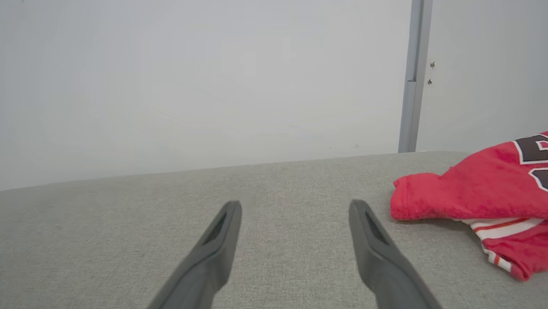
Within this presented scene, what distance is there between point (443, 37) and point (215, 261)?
0.725 metres

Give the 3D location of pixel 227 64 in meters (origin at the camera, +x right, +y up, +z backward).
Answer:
(-0.100, 0.192, -0.586)

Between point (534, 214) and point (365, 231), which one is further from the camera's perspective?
point (534, 214)

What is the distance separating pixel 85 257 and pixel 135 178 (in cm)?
20.5

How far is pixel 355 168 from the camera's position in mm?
414

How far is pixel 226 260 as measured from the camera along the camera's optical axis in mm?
88

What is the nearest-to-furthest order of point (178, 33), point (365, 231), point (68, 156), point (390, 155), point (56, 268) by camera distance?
1. point (365, 231)
2. point (56, 268)
3. point (390, 155)
4. point (178, 33)
5. point (68, 156)

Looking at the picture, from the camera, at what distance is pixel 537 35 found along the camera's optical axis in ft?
1.909

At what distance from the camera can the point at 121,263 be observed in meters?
0.278

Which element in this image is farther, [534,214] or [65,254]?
[65,254]

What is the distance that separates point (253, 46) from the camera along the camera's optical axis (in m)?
0.569

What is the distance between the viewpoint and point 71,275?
275mm

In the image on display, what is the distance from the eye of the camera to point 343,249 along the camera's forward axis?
25.7cm

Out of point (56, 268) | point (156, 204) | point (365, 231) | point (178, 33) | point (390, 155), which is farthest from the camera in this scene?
point (178, 33)

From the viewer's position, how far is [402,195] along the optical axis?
0.948 feet

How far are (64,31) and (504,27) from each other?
38.13 inches

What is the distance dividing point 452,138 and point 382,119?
0.234 metres

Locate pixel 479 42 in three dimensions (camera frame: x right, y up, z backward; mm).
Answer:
(482, 263, -596)

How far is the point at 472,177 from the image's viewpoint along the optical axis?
273mm

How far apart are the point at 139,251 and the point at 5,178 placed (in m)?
0.720

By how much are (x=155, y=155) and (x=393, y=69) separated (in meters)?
0.596

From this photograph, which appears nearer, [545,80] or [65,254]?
[65,254]

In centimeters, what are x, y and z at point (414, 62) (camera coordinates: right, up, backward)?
(33.5, 22.0, -62.2)
